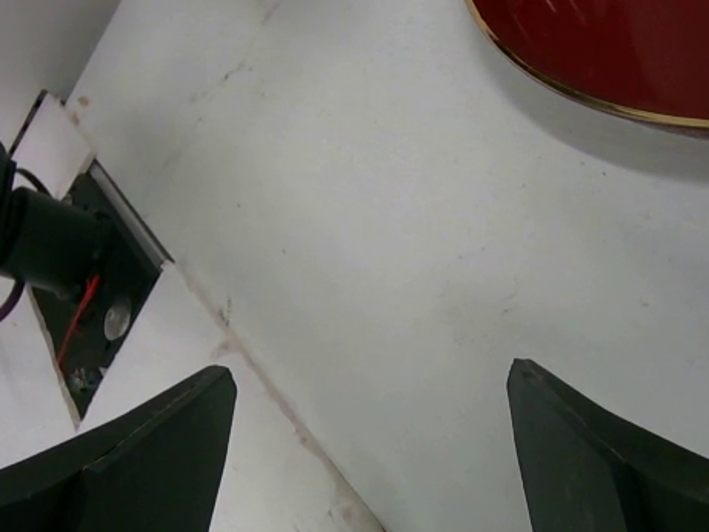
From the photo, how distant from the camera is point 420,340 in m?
0.241

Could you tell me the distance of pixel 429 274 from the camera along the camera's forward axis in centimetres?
24.9

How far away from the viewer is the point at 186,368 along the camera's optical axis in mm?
336

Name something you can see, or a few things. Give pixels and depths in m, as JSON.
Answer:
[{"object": "table covering", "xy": [280, 400], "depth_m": 0.283}]

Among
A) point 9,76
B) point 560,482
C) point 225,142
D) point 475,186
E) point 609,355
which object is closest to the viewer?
point 560,482

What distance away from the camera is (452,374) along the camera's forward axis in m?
0.226

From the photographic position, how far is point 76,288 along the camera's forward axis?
435 mm

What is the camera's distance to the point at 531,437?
0.401 feet

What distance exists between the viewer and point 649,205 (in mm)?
196

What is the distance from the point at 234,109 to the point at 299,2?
0.257 feet

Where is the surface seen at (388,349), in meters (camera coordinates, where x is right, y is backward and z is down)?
(0.014, -0.251, 0.035)

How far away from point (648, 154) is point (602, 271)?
4.3 centimetres

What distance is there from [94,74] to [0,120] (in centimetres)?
14.4

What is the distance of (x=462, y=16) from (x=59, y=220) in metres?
0.292

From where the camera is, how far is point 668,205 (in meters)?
0.192

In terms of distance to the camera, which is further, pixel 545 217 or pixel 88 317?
pixel 88 317

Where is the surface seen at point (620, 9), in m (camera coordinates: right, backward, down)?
(0.099, -0.223, -0.095)

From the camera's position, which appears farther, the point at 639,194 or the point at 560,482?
the point at 639,194
